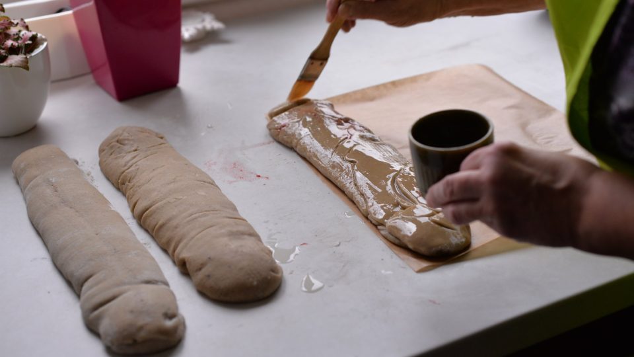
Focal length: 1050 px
is the brown baking paper near (454, 94) further away than 28 inches from cam
True or false?
true
Which sits further from the lens, the spot at pixel (224, 116) or the uncoated dough roll near (189, 216)?
spot at pixel (224, 116)
Looking at this photo, what's the depth of the dough roll near (366, 176) in inches?
43.6
Which object has the greater depth, the dark ceramic mug near (446, 143) or the pastry brush?
pastry brush
how far away is the spot at pixel (337, 245) from the camera in this shot
Measure in inches.
41.2
